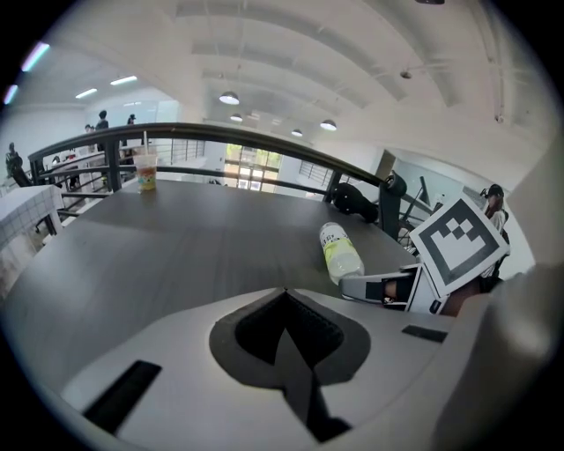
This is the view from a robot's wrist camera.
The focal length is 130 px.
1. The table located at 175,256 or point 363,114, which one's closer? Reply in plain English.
The table located at 175,256, I think.
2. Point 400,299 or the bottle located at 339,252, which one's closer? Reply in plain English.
Point 400,299, I think.
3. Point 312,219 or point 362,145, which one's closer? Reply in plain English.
Point 312,219, I think.
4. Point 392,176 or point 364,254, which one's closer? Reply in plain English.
Point 364,254, I think.
